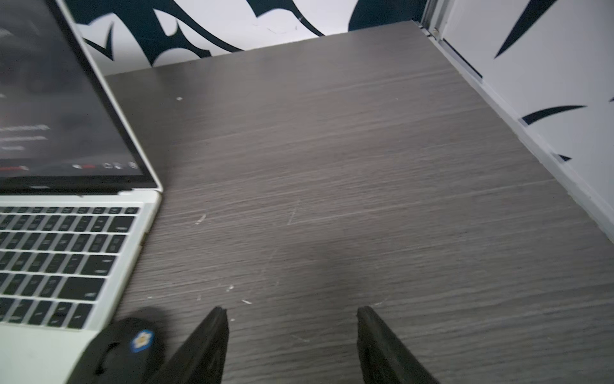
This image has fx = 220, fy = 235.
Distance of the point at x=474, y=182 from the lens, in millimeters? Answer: 206mm.
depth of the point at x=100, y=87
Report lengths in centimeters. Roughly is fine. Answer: 16cm.
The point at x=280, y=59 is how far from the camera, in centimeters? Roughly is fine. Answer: 37cm.
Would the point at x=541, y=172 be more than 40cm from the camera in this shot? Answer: Nope.
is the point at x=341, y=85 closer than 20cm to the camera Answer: Nope.
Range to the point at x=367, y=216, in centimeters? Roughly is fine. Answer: 20cm.
